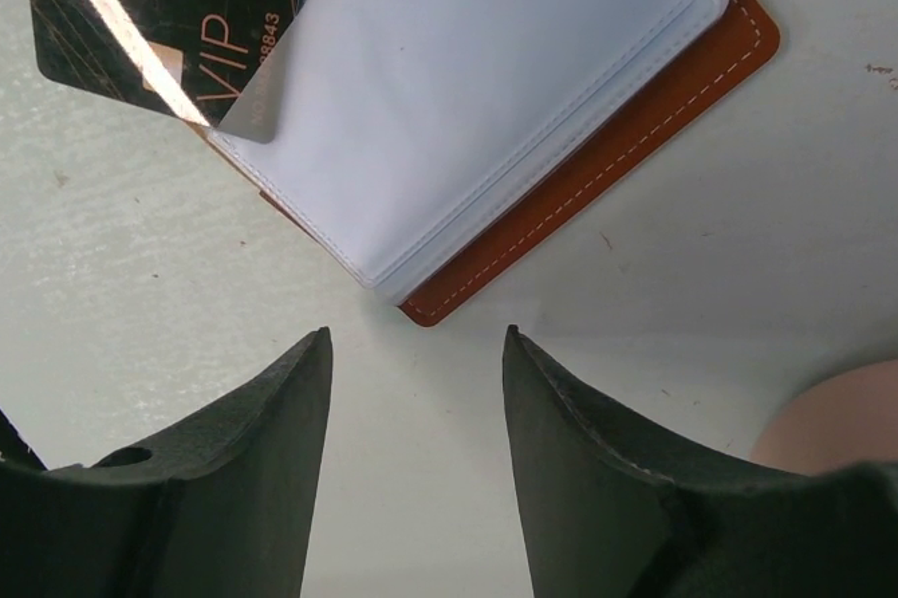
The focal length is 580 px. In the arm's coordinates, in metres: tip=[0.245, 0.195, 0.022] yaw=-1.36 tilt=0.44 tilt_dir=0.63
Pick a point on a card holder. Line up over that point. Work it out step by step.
Card holder: at (735, 48)
Going straight down, the gripper lands at: (423, 320)
Offset right in the picture ~ 0.063 m
Offset up in the picture ~ 0.073 m
Picture right, in the arm's axes = (cos(yaw), sin(yaw)) = (cos(-1.36), sin(-1.36)) = (0.209, -0.978)
Picture up, in the arm's axes = (-sin(yaw), cos(yaw)) = (0.978, 0.209)
Move = offset right * picture right + offset up * picture up = 0.063 * (0.209, -0.978) + 0.073 * (0.978, 0.209) = (0.085, -0.046) m
Target = tip + move = (0.245, 0.195) + (0.085, -0.046) = (0.330, 0.149) m
Distance to move = sqrt(0.085**2 + (-0.046)**2) = 0.097 m
Lined up to begin with (within 0.02 m)? 0.097 >= 0.02, so no
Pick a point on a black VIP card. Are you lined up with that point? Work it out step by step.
Black VIP card: at (209, 4)
Going straight down, the gripper lands at: (423, 320)
Offset right in the picture ~ -0.042 m
Offset up in the picture ~ 0.079 m
Picture right, in the arm's axes = (cos(yaw), sin(yaw)) = (cos(-1.36), sin(-1.36)) = (0.209, -0.978)
Picture up, in the arm's axes = (-sin(yaw), cos(yaw)) = (0.978, 0.209)
Move = offset right * picture right + offset up * picture up = -0.042 * (0.209, -0.978) + 0.079 * (0.978, 0.209) = (0.068, 0.058) m
Target = tip + move = (0.245, 0.195) + (0.068, 0.058) = (0.313, 0.253) m
Distance to move = sqrt(0.068**2 + 0.058**2) = 0.089 m
Lined up (within 0.02 m)? 0.089 >= 0.02, so no
